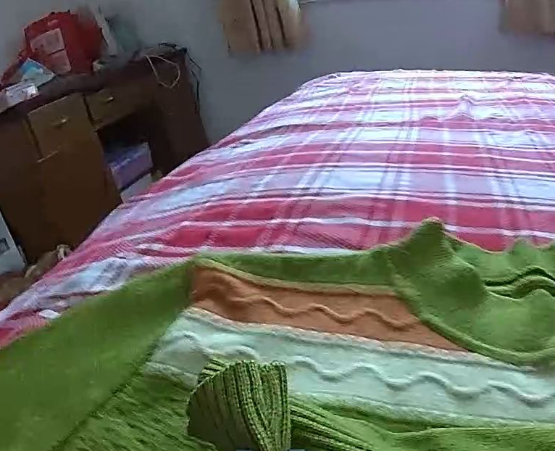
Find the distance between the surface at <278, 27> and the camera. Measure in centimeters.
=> 187.6
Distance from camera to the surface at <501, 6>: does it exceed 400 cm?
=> Nope.
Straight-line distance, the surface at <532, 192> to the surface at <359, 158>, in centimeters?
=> 17.0
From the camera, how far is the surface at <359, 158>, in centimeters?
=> 43.2
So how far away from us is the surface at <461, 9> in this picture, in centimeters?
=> 168.5
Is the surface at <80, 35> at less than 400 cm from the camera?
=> Yep.
